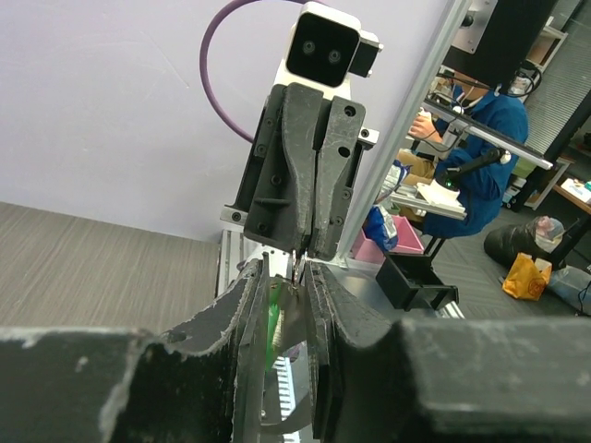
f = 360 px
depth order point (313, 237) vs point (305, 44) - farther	Point (305, 44)
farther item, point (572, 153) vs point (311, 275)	Point (572, 153)
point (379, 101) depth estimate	72.7 cm
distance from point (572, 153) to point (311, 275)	543.4 cm
